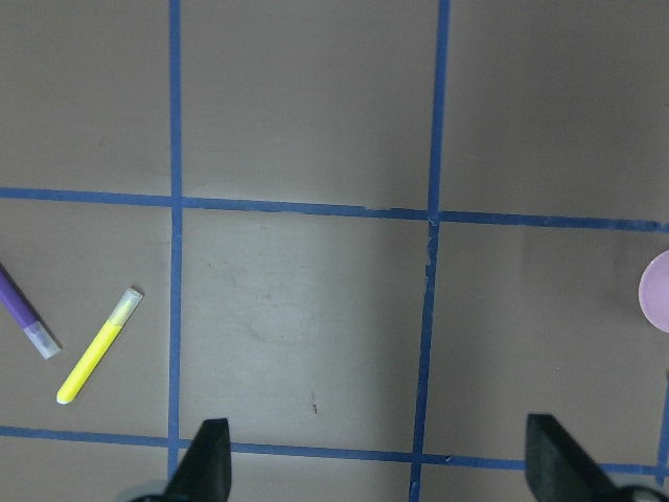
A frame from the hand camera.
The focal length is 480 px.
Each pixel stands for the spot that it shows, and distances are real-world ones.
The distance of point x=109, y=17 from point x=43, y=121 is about 11.4 cm.
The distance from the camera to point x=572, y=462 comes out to 11.7 cm.
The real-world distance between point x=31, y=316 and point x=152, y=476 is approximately 19.7 cm.
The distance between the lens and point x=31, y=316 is 46.2 cm.
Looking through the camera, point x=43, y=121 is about 44.8 cm away.
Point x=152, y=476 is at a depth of 48.6 cm.
